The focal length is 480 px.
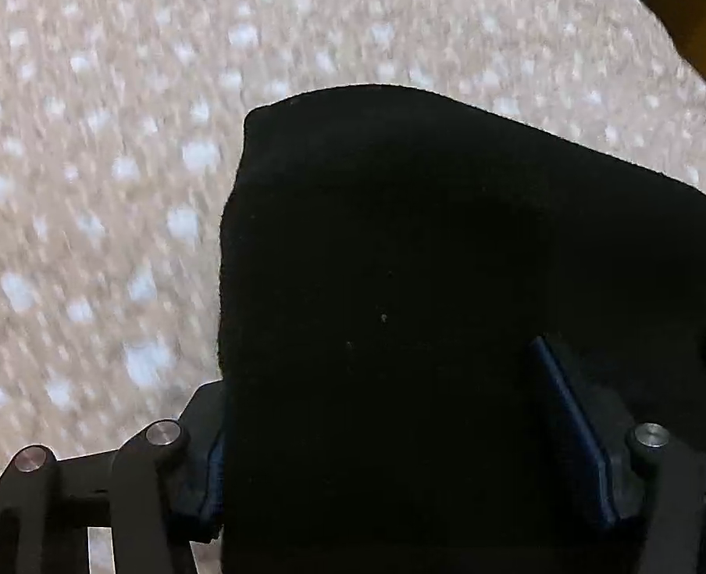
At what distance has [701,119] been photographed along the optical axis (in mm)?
357

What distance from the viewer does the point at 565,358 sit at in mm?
99

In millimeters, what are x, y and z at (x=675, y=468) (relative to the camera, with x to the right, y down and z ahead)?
(54, 34, 66)

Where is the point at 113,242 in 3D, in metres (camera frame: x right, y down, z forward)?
(-0.093, -0.015, 0.170)

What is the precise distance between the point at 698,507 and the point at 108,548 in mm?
156

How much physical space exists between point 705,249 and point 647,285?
35mm

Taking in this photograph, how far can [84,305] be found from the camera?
0.16 metres

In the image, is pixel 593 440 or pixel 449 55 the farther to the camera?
pixel 449 55

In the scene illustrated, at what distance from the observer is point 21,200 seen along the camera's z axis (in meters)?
0.16

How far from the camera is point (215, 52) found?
23.2 centimetres

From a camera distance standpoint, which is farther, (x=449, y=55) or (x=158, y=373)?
(x=449, y=55)

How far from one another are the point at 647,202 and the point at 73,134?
0.765ft

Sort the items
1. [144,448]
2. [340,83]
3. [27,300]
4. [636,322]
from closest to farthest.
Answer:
[144,448] < [636,322] < [27,300] < [340,83]

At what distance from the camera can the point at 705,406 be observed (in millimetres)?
115

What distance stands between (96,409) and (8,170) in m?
0.11

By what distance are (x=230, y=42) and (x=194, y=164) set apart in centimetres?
9.3

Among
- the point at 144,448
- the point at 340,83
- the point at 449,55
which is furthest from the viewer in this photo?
the point at 449,55

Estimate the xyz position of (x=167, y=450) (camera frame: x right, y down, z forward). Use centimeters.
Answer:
(-3.3, 2.9, 7.6)

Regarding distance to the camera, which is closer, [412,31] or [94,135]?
[94,135]

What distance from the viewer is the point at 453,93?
0.27 m

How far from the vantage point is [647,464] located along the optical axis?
0.07 m

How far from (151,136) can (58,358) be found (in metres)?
0.11

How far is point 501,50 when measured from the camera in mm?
307
